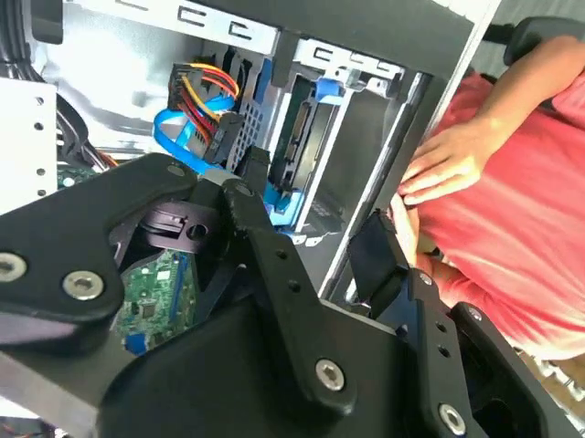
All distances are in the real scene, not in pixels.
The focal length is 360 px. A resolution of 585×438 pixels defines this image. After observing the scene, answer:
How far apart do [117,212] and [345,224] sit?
0.229m

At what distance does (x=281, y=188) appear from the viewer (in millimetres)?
241

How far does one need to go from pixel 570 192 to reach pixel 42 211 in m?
0.723

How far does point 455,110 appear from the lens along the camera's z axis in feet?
2.494

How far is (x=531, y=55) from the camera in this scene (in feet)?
1.942

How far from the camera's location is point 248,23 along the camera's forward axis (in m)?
0.156

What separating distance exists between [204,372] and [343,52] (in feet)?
0.575

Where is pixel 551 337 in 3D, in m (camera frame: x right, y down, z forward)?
(0.475, 0.219, 0.653)

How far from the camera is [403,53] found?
0.205 metres

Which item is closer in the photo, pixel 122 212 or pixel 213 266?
pixel 122 212

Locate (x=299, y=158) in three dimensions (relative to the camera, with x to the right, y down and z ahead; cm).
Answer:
(0.6, -3.8, 23.5)

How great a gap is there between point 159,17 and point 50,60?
182mm

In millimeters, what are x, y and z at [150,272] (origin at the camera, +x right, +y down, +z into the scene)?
(-155, 61, 400)

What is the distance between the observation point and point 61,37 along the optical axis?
125mm

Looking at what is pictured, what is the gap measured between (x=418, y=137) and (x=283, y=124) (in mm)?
98

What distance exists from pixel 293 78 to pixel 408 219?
0.386 meters

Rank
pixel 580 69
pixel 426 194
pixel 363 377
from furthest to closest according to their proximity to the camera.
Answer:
pixel 580 69, pixel 426 194, pixel 363 377

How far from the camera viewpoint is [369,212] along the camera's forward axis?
0.907 ft

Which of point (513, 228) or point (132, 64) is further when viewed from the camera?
point (513, 228)

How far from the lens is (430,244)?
84.4 centimetres

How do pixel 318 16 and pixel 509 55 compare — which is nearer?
pixel 318 16

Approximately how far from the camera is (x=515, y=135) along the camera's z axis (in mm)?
658

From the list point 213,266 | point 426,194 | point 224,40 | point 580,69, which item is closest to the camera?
point 213,266
